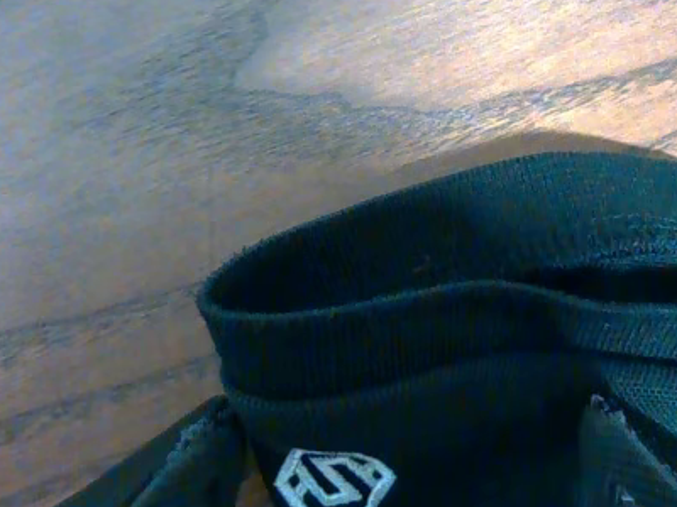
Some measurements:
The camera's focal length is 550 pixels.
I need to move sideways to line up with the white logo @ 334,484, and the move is 12 mm to the left.
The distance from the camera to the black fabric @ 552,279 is 104 mm.
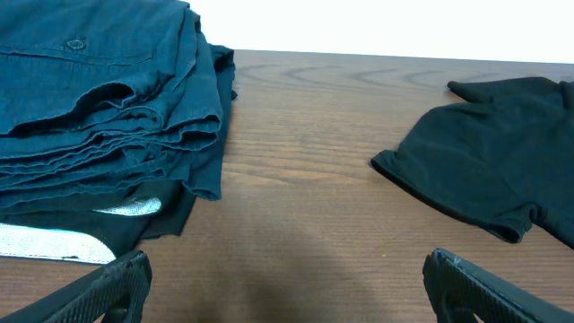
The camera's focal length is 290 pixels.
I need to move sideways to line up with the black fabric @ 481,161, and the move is 221 mm to the right.
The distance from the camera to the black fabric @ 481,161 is 333 mm.
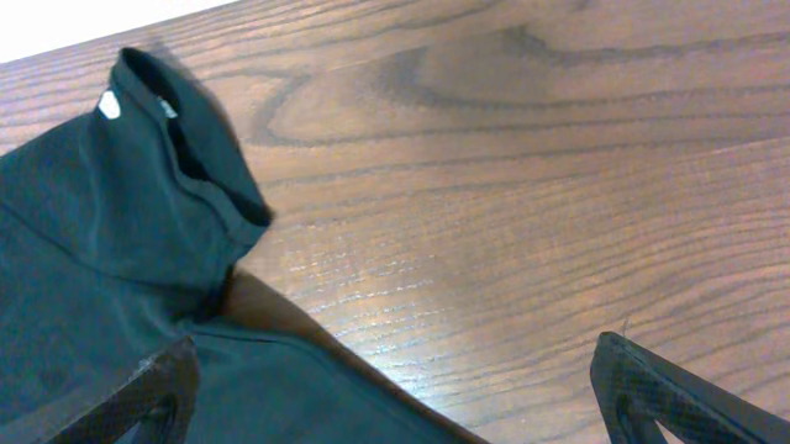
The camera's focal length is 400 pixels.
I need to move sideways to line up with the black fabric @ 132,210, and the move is 173 mm to the left.
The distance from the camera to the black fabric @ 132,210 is 264 mm.
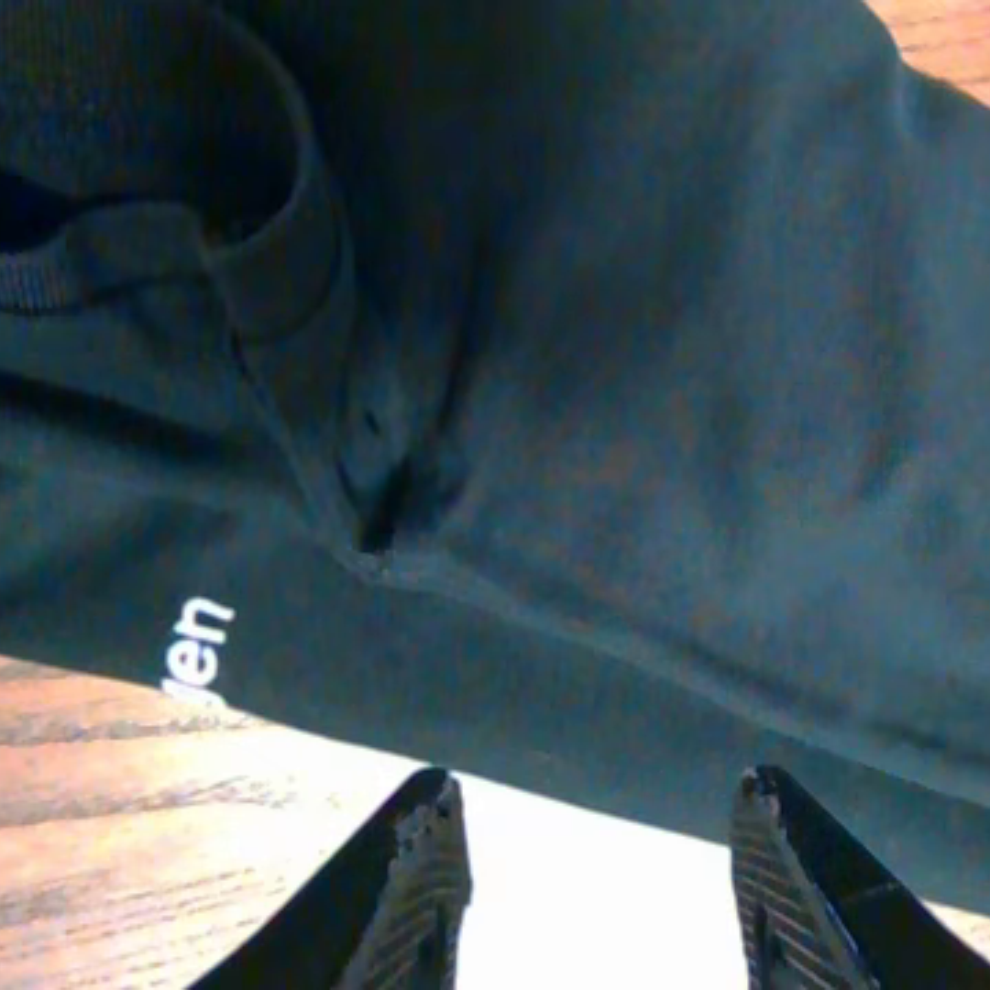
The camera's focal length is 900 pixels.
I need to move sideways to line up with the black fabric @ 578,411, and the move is 4 mm to the left.
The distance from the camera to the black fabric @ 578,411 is 180 mm.
